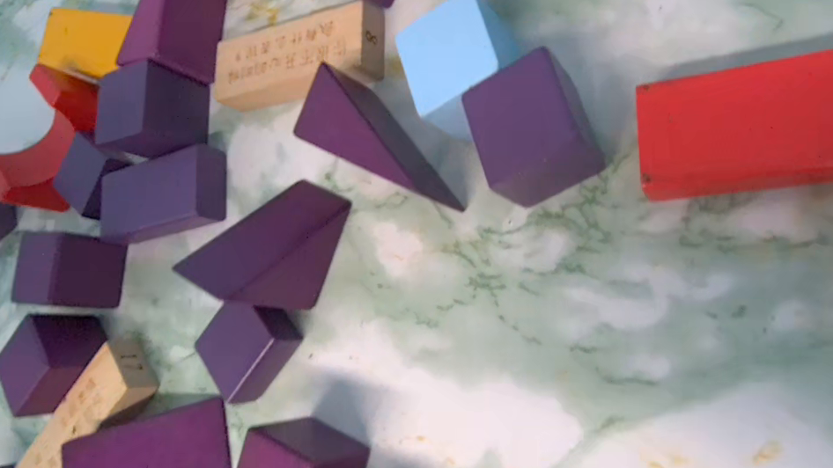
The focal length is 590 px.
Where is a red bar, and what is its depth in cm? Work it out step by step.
Pixel: (782, 123)
Edges: (756, 65), (769, 188)
Size in pixels = √((769 − 756)² + (188 − 65)²) = 124 px
True size ≈ 3.1 cm
Distance = focal length × true size / size in pixels = 590 × 3.1 / 124 = 14.8 cm
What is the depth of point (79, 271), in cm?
25.1
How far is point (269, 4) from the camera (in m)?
0.256
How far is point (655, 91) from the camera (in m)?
0.166
